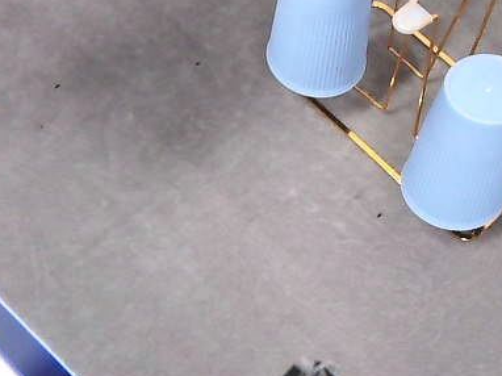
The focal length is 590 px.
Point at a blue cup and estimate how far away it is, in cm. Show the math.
Position in the image: (317, 53)
Edges: (275, 18), (366, 26)
Size in pixels = sqrt((366 - 275)^2 + (26 - 18)^2) = 91 px
Physical size: about 6.8 cm
Distance = focal length * physical size / size in pixels = 590 * 6.8 / 91 = 44.1 cm
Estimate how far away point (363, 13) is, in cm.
42.7
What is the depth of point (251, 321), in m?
0.454
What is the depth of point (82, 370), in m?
0.431
